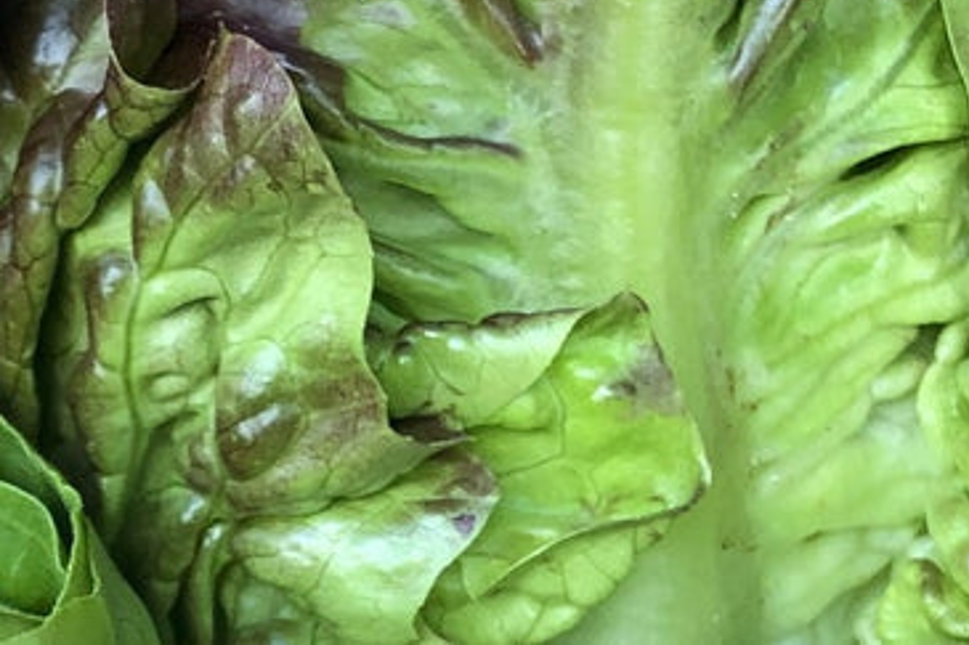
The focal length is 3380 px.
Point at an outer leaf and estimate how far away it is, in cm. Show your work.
Location: (242, 378)
Edges: (221, 43), (301, 611)
Size in the image = sqrt((301 - 221)**2 + (611 - 43)**2) = 574 px
Physical size ~ 7.0 cm
Depth = focal length * physical size / size in the image = 3380 * 7.0 / 574 = 41.2 cm
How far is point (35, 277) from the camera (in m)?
0.412
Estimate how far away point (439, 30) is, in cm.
42.5
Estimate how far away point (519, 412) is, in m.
0.419
